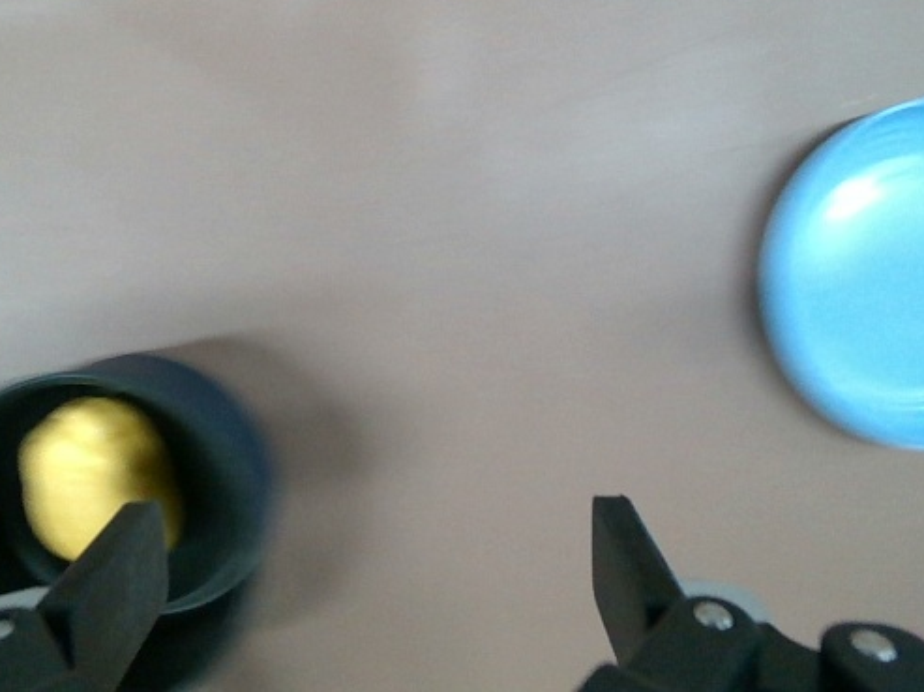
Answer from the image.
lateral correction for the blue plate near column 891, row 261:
right
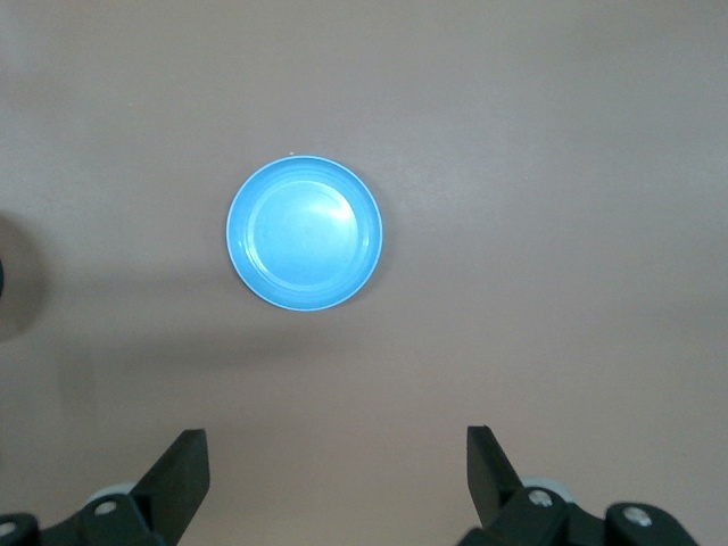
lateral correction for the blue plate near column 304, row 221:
left
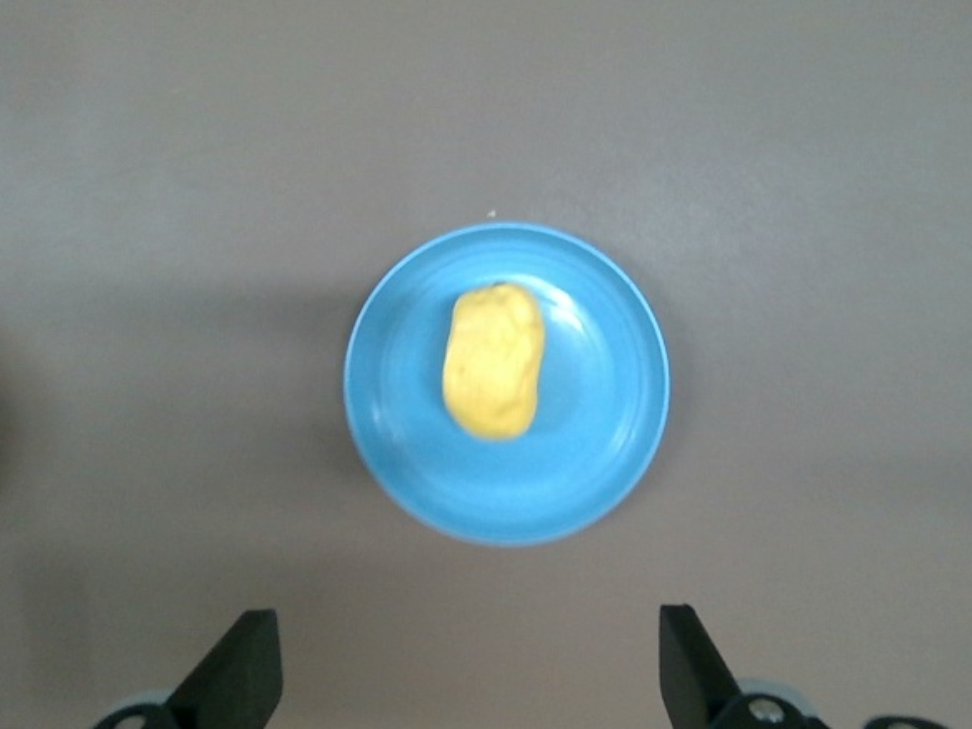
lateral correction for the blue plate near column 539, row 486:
right
